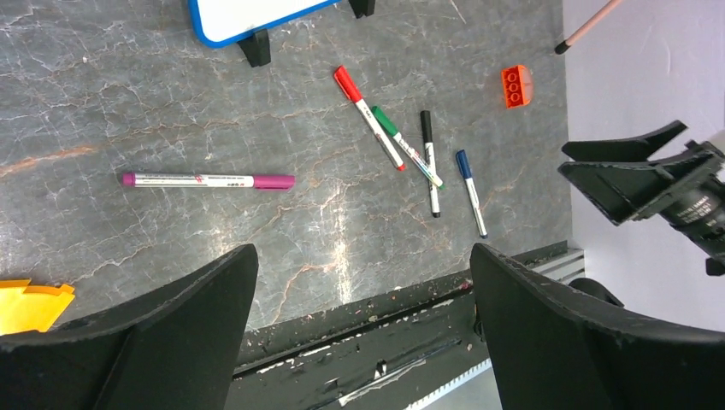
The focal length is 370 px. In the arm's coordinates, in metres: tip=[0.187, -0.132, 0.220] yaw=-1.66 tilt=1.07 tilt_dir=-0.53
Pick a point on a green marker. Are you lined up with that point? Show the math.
Green marker: at (381, 117)
Spot straight below the gripper: (212, 234)
Offset right in the image ≈ 0.183 m
Offset up in the image ≈ 0.131 m
Image right, in the arm's axes = (cos(yaw), sin(yaw)) = (cos(-1.66), sin(-1.66)) = (-0.089, -0.996)
Image up, in the arm's axes = (-sin(yaw), cos(yaw)) = (0.996, -0.089)
Move = offset right × image right + offset up × image up = 0.183 × (-0.089, -0.996) + 0.131 × (0.996, -0.089) = (0.114, -0.194) m
Goal = tip + move = (0.187, -0.132) + (0.114, -0.194) = (0.301, -0.326) m
Distance to move = √(0.114² + (-0.194)²) = 0.225 m
Lined up (within 0.02 m)? 0.225 ≥ 0.02, so no
